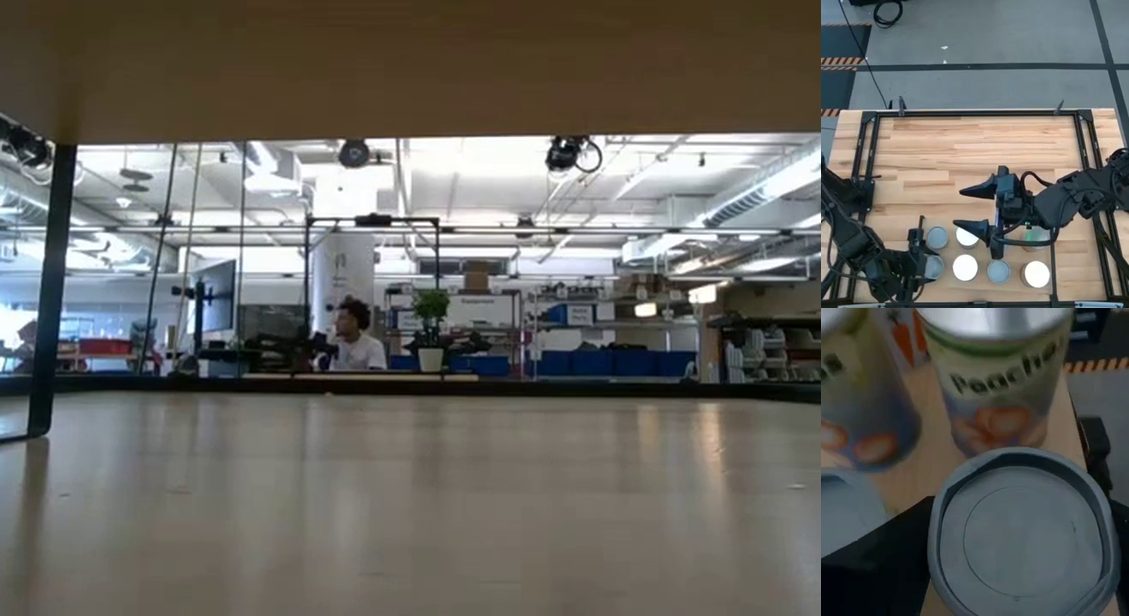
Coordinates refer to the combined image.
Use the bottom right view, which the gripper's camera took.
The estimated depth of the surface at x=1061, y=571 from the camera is 8.7 centimeters.
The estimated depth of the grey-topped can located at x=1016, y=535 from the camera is 9.4 centimeters.
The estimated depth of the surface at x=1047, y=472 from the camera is 10.1 centimeters.
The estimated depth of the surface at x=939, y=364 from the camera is 12.1 centimeters.
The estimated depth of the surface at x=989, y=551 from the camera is 9.2 centimeters.
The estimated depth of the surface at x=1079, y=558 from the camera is 8.7 centimeters.
